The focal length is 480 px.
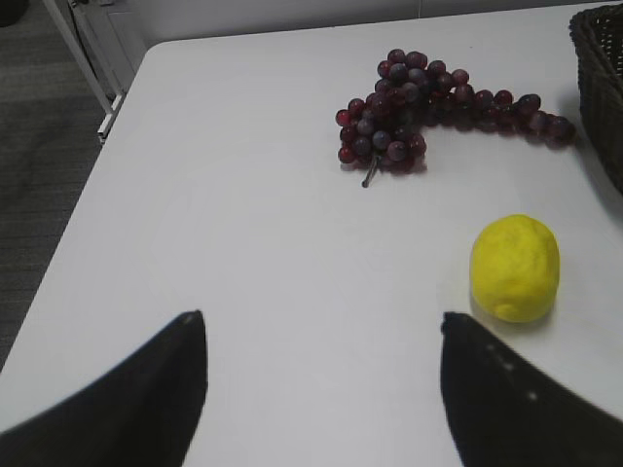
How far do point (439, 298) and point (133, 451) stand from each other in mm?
320

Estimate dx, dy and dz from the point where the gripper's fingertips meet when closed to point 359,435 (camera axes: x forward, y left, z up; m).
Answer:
(0.193, -0.029, -0.110)

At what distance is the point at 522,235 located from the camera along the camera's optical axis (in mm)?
332

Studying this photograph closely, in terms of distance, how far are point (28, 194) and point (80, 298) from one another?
119.9 centimetres

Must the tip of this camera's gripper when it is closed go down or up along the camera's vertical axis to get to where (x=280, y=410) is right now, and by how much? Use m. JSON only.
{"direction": "down", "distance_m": 0.099}

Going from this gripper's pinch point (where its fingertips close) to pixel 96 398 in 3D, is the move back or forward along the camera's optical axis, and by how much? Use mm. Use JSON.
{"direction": "back", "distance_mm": 40}

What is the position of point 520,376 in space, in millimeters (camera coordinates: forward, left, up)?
(86, -37, -28)

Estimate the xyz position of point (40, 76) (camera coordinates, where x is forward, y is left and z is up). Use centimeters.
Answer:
(181.8, 102.0, 53.2)

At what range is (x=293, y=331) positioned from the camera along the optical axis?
36.4 centimetres

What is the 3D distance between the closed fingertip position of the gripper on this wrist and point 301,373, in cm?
23.6

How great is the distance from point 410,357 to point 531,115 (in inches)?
10.68

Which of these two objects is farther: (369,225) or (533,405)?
(369,225)

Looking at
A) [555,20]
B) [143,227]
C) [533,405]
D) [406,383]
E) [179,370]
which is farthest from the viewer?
[555,20]

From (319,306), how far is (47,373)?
8.22 inches

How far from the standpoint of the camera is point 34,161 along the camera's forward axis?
1501 mm

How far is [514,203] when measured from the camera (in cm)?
42.5

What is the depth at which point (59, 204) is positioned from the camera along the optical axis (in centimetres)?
136.9

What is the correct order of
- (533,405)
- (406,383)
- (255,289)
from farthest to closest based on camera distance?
1. (255,289)
2. (406,383)
3. (533,405)

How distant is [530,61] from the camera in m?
0.558

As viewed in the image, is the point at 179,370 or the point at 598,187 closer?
the point at 179,370

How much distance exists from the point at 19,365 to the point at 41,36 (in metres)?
2.076

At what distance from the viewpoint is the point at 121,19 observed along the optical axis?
1324 mm

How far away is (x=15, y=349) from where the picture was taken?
0.375 meters

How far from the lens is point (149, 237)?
0.435 metres

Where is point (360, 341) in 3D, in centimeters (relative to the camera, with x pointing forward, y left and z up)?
(35.4, -3.6, -9.2)

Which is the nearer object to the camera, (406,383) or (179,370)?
(179,370)

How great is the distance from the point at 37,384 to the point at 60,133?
1428mm
